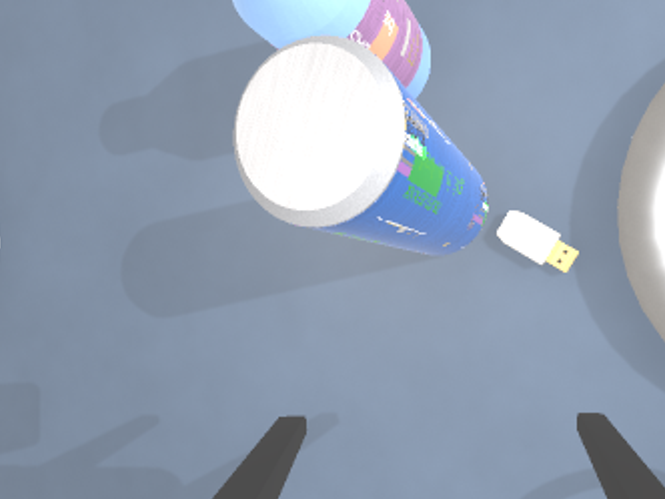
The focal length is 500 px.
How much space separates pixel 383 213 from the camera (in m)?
0.15

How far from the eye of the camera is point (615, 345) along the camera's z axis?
0.21 metres

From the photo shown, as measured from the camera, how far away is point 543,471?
0.23m

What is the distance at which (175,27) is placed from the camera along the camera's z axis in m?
0.35

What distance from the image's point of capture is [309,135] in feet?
0.47

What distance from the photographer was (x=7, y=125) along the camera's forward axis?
0.41 metres

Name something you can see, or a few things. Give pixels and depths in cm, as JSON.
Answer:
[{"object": "USB stick", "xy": [535, 241], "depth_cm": 22.9}, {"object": "can", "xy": [353, 151], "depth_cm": 13.8}]

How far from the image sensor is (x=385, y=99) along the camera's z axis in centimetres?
13.5

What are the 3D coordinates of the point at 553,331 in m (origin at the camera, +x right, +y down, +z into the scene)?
(0.112, 0.041, 0.228)

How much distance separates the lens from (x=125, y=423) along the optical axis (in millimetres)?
352

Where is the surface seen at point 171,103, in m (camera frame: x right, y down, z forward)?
(-0.090, -0.087, 0.349)
